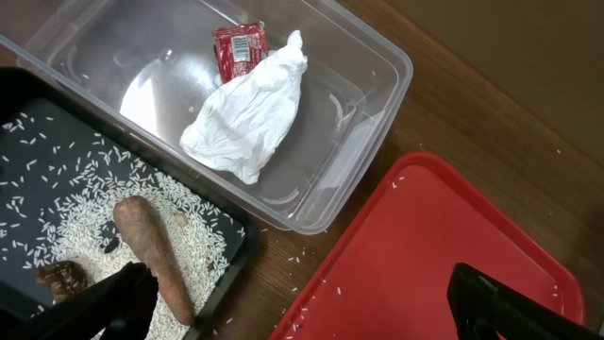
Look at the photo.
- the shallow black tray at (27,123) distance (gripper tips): 13.1 inches
